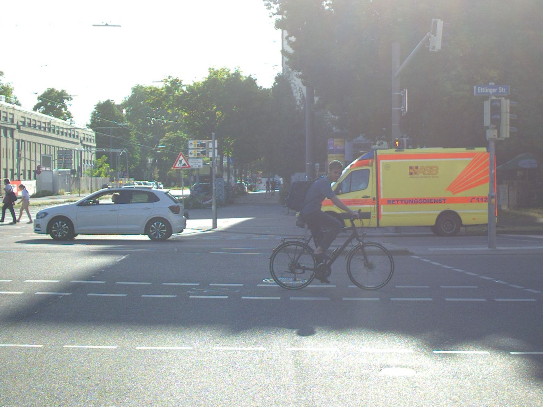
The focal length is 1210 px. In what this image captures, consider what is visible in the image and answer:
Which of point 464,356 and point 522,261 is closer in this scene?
point 464,356

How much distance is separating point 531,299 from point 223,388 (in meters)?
8.20

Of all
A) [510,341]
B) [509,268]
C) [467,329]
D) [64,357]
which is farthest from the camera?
[509,268]

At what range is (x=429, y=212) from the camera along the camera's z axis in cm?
3724

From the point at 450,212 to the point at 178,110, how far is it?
44.4 meters

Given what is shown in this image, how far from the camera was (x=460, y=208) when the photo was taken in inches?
1464

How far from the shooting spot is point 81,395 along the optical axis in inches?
351

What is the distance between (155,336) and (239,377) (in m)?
2.65

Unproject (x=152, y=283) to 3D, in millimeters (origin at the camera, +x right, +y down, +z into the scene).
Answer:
(-1801, 1202, 18332)

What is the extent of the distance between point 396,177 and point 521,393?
91.7 feet

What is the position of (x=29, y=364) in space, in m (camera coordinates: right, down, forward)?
(-2.05, 1.36, 10.32)

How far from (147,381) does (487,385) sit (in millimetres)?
2710

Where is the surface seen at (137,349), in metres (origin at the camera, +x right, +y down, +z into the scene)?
(-1.27, 1.37, 11.46)

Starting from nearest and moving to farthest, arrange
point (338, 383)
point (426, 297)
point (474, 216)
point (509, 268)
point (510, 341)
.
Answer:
point (338, 383)
point (510, 341)
point (426, 297)
point (509, 268)
point (474, 216)

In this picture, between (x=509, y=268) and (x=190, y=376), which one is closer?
(x=190, y=376)

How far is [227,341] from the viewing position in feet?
40.1

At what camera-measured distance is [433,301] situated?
16.2 m

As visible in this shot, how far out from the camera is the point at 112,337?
12.2 metres

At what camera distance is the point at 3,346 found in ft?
37.8

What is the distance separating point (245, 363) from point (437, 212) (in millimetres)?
27199

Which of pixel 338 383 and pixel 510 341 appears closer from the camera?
pixel 338 383

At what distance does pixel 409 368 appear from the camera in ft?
34.4

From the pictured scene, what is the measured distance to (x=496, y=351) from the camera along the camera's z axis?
11687mm
